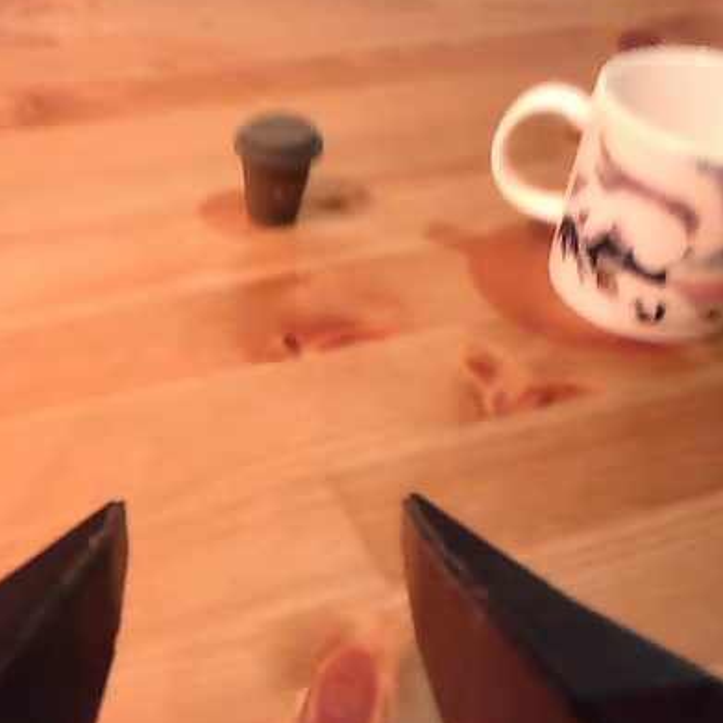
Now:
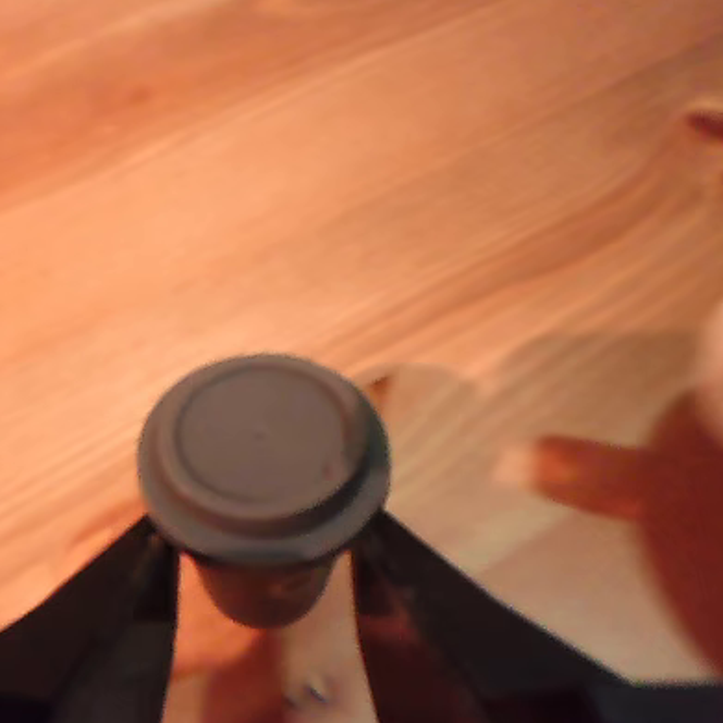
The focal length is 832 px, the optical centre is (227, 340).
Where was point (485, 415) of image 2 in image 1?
[401, 213]
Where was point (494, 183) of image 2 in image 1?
[440, 141]
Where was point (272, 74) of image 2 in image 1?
[338, 85]
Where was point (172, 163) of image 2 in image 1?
[276, 108]
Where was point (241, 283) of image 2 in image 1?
hidden
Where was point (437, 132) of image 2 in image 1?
[417, 118]
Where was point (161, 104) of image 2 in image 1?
[277, 87]
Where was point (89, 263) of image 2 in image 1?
[225, 135]
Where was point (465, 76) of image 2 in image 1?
[441, 101]
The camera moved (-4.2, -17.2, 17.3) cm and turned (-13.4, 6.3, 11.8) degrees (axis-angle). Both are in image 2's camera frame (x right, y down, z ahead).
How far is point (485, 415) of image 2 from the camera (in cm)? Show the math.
In image 1: (401, 213)
Lens distortion: small
Without the rotation = (401, 213) rotated by (13.4, -6.3, -11.8) degrees = (265, -19)
Disparity in y = -19 - 415 = -434 px
Pixels from centre = -19 - 340 = -359 px
Depth = (focal length × move down - pixels from centre × move ahead) / disparity = (832 × (-17.2) - (-359) × 17.3) / (-434) = (-14310.4 - (-6210.7)) / (-434) = -8099.7 / (-434) = 18.7 cm
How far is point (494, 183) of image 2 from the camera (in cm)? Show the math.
In image 1: (440, 141)
Lens distortion: small
Without the rotation = (440, 141) rotated by (13.4, -6.3, -11.8) degrees = (291, -108)
Disparity in y = -108 - 183 = -291 px
Pixels from centre = -108 - 340 = -448 px
Depth = (focal length × move down - pixels from centre × move ahead) / disparity = (832 × (-17.2) - (-448) × 17.3) / (-291) = (-14310.4 - (-7750.4)) / (-291) = -6560 / (-291) = 22.5 cm
